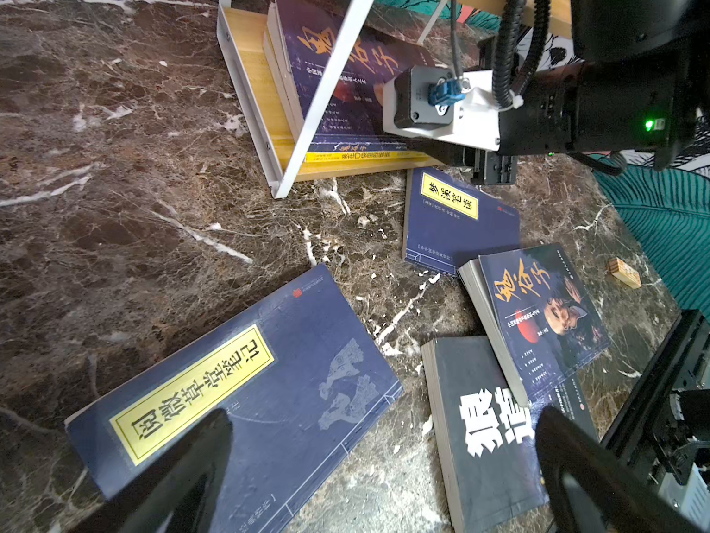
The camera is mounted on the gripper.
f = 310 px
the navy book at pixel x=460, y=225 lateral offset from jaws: right by 10.7cm
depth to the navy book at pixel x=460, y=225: 40.4cm
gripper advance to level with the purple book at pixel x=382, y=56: 35.3cm
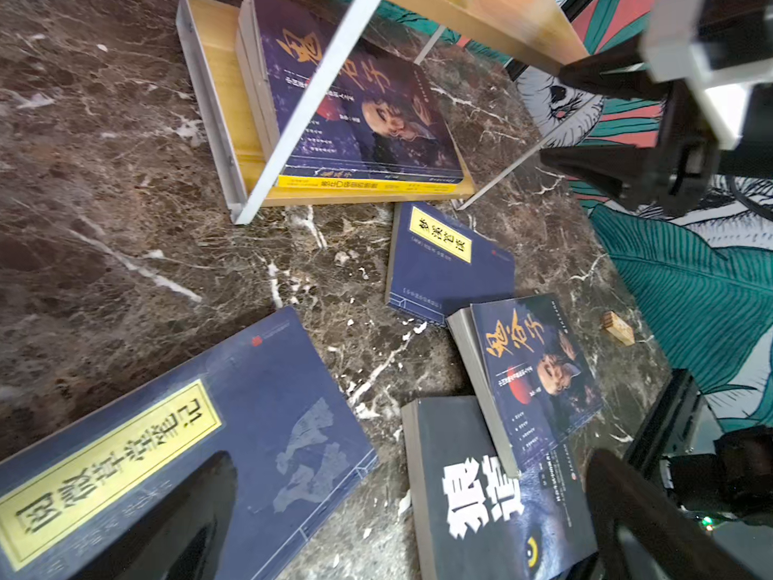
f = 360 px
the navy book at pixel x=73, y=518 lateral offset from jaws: left by 15.3cm
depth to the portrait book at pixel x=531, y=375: 39.7cm
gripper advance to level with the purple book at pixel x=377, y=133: 29.2cm
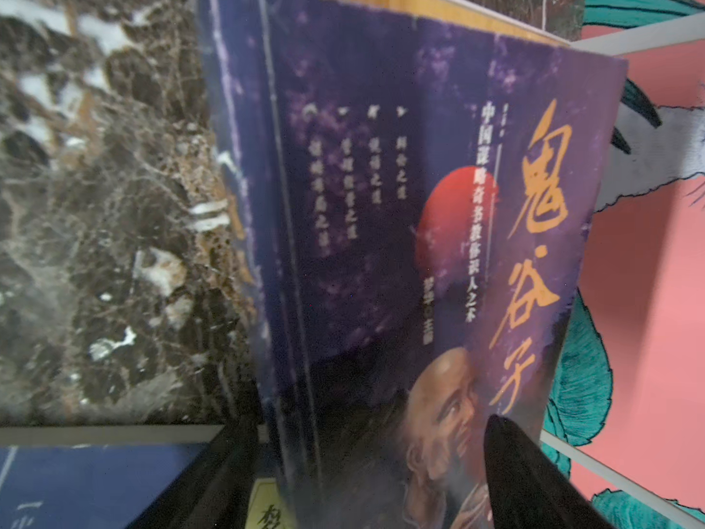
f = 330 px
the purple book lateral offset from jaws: right by 1.2cm
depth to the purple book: 8.0cm
